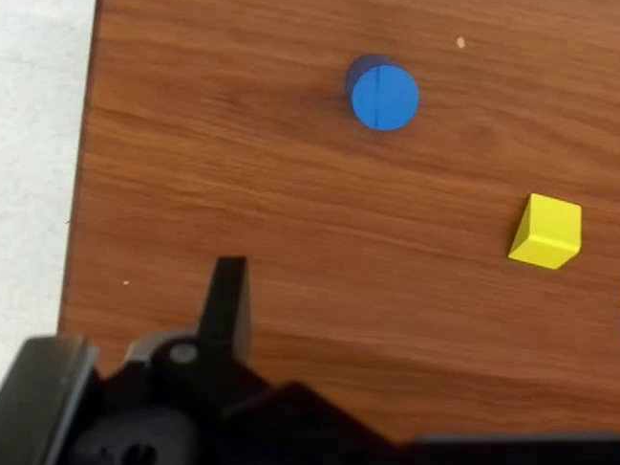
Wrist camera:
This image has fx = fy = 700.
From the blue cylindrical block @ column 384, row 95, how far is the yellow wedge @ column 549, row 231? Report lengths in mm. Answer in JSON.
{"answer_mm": 136}
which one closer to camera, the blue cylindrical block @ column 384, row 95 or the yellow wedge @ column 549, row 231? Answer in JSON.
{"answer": "blue cylindrical block"}
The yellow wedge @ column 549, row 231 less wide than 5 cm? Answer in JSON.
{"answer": true}
